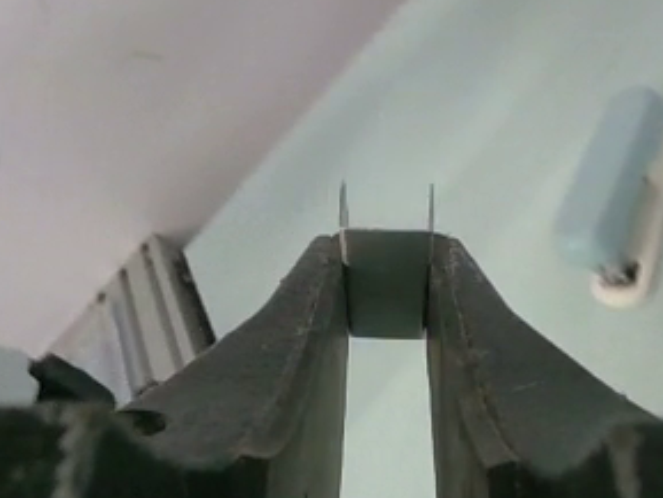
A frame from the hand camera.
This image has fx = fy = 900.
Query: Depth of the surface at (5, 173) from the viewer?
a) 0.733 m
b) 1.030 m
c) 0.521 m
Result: a) 0.733 m
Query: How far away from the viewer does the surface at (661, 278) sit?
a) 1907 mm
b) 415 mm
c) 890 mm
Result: b) 415 mm
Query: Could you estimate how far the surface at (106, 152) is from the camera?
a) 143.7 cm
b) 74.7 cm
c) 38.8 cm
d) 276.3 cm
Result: b) 74.7 cm
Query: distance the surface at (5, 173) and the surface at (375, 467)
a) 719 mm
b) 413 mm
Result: b) 413 mm
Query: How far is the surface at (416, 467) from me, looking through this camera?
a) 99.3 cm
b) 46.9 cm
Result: b) 46.9 cm
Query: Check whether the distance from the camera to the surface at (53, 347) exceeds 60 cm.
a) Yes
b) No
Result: a) Yes
